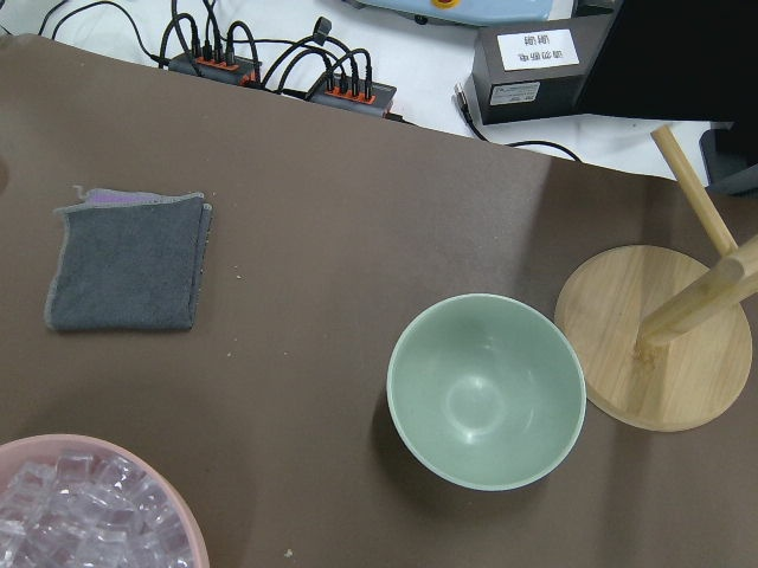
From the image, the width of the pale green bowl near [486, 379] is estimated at 13.3 centimeters.
